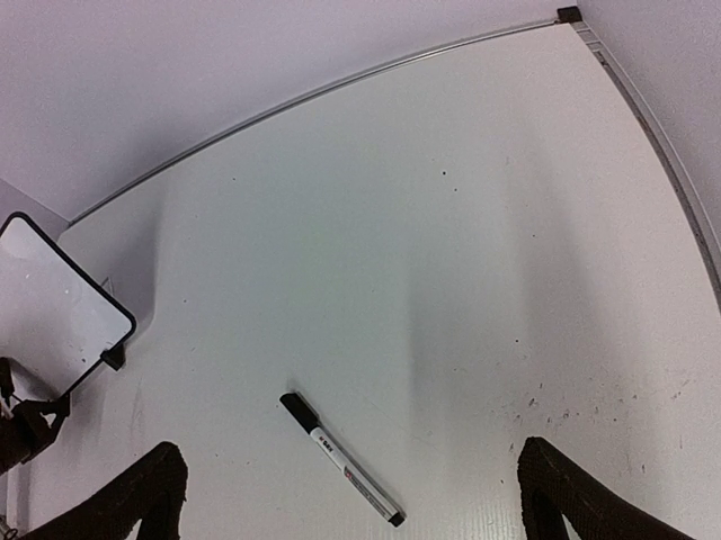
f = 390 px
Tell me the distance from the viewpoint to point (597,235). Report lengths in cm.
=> 25.7
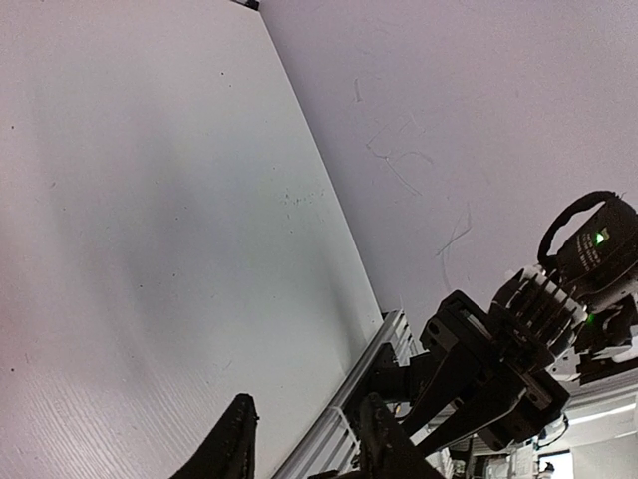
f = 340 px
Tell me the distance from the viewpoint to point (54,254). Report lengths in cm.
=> 22.1
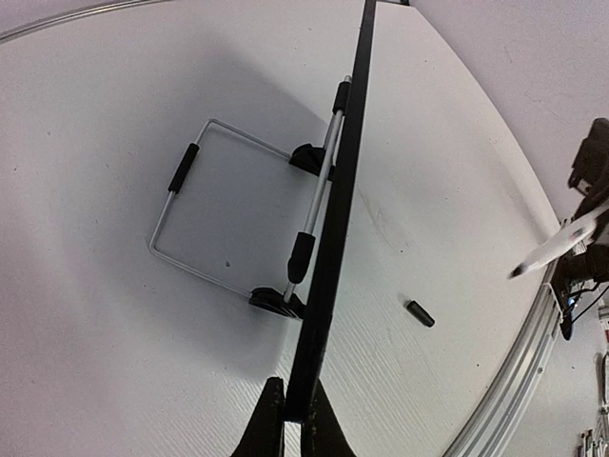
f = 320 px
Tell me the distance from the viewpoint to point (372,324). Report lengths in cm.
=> 32.1
